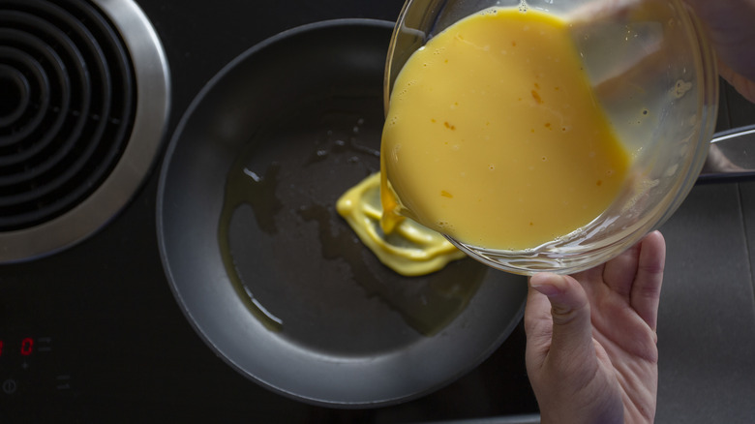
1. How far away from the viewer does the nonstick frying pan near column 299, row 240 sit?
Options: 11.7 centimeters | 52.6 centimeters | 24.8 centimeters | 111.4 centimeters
52.6 centimeters
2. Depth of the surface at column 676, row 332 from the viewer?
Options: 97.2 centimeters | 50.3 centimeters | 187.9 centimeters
50.3 centimeters
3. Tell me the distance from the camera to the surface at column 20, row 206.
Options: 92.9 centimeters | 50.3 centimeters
50.3 centimeters
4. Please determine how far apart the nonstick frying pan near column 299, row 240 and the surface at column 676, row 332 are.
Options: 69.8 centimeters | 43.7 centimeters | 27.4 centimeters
27.4 centimeters
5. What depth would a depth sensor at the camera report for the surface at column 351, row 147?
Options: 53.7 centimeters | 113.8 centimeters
53.7 centimeters
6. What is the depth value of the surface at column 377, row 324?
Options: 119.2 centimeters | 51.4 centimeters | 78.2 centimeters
51.4 centimeters
